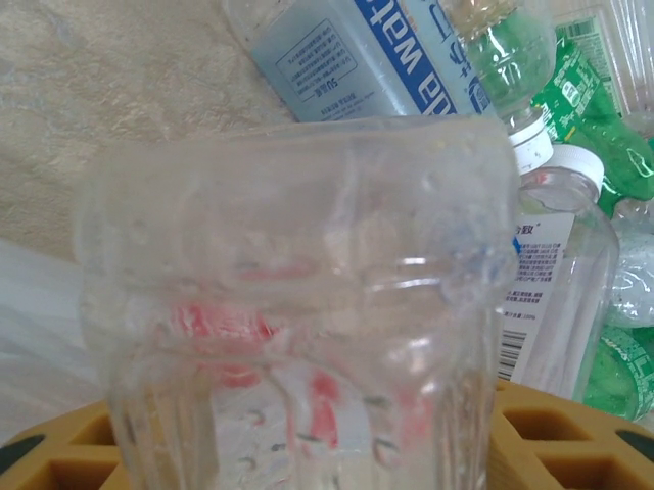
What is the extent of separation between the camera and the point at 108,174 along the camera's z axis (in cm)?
12.8

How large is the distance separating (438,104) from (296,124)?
58 millimetres

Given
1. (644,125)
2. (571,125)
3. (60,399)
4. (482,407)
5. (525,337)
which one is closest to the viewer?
(482,407)

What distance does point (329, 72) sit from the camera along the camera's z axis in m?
0.128

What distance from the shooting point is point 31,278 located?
12.0cm

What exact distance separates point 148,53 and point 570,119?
8.30 inches

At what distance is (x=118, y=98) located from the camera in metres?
0.134

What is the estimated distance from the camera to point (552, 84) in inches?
8.37

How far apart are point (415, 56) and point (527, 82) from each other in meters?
0.071

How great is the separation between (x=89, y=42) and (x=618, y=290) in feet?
0.906

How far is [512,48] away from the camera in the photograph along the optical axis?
0.533ft

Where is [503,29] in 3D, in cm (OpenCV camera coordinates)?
(7.3, -8.6, 15.9)

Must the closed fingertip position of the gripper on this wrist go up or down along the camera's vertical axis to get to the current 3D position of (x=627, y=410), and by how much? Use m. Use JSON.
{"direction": "down", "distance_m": 0.055}

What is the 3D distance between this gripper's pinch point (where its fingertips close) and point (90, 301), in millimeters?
83

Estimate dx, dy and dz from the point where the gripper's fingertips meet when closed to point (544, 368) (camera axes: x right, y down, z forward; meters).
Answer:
(0.087, 0.016, 0.063)

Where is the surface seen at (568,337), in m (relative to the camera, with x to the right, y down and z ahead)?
(0.101, 0.039, 0.162)

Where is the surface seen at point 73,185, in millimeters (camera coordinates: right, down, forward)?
(-80, -18, 127)

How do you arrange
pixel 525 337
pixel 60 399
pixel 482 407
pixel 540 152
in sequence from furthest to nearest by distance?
pixel 540 152
pixel 525 337
pixel 60 399
pixel 482 407

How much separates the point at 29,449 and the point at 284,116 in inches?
5.46

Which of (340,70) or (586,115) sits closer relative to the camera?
(340,70)

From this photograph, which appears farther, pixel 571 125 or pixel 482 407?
pixel 571 125

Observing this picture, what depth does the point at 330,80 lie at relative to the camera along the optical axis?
0.427ft

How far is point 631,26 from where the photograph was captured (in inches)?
8.71

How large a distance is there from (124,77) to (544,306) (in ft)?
0.597

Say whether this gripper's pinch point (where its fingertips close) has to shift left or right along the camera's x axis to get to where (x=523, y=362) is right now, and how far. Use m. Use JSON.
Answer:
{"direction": "right", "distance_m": 0.079}

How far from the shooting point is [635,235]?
0.262 meters

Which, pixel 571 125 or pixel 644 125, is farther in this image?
pixel 644 125
